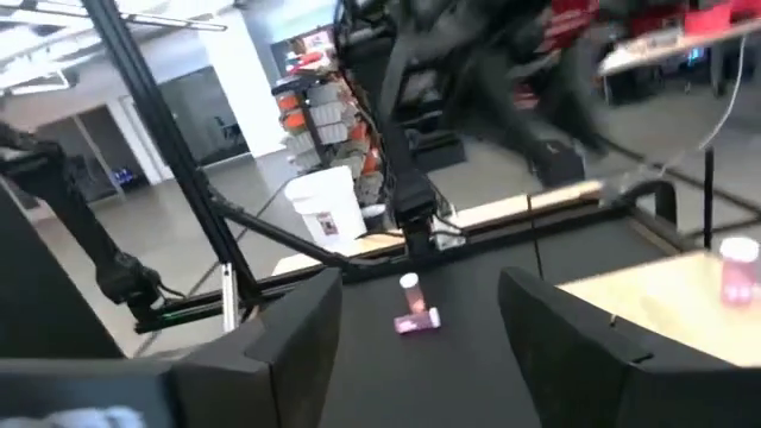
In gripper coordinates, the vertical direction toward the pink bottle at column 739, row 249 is down.
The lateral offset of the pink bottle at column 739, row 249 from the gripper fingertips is 34 cm right.
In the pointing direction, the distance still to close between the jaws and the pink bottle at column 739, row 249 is 24 cm.
